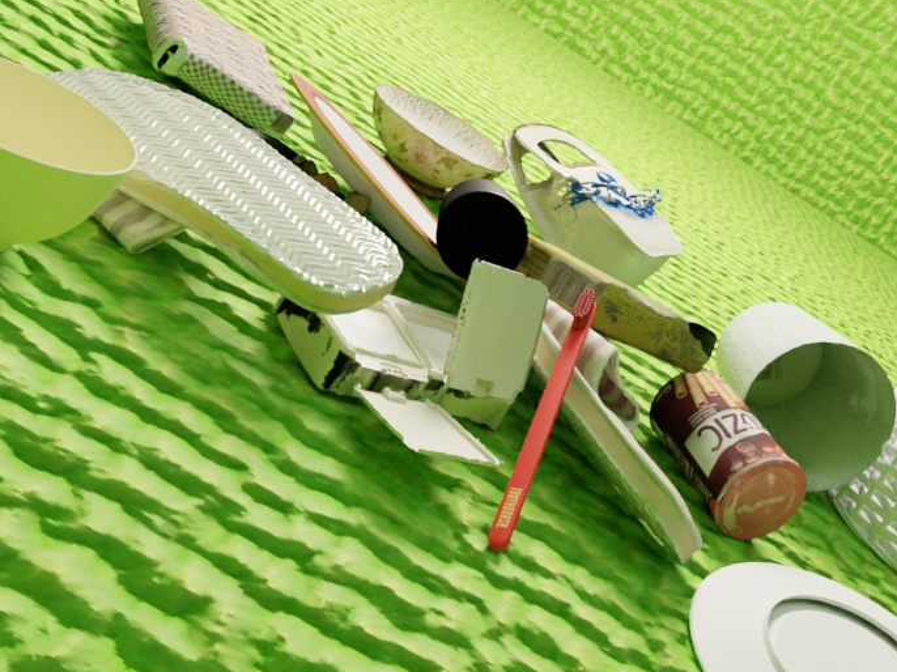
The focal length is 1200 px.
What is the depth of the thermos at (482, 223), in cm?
90.0
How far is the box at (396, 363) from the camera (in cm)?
71.8
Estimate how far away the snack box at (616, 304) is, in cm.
93.7
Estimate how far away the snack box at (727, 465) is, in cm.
88.3
